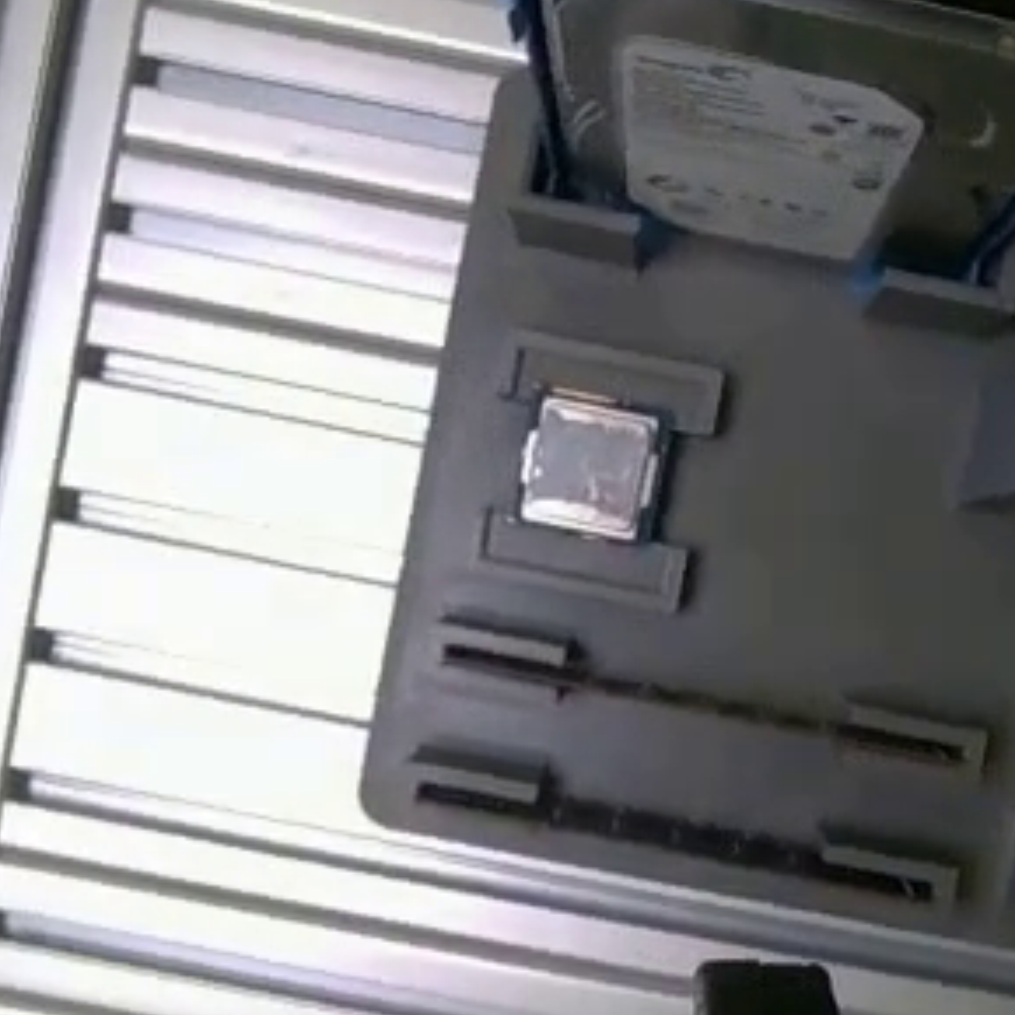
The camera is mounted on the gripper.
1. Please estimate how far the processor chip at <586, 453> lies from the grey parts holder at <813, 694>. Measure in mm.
Close to 87 millimeters.
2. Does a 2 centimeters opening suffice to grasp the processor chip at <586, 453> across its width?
no
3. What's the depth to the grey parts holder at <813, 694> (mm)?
I'd say 369 millimeters.
